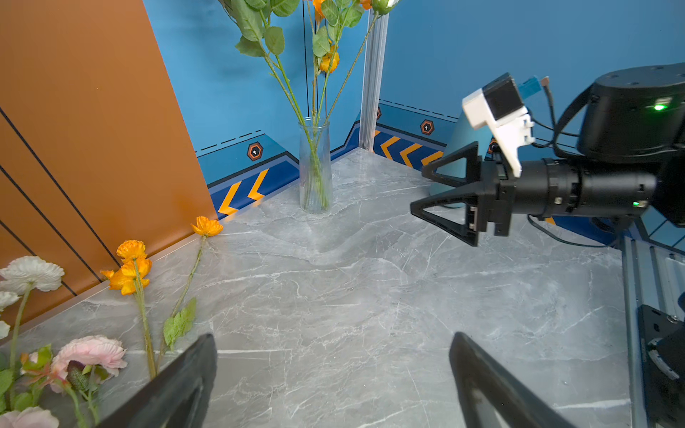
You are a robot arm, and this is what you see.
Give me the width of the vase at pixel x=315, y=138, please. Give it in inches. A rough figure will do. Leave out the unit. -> 3
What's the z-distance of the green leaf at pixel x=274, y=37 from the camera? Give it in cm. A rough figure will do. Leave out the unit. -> 37
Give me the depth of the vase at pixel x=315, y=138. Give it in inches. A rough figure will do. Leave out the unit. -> 20
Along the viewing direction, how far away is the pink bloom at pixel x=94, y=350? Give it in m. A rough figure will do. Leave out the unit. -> 0.31
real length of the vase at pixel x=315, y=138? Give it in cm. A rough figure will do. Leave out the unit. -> 20
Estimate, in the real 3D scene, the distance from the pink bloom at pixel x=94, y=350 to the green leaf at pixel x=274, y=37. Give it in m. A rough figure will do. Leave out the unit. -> 0.47
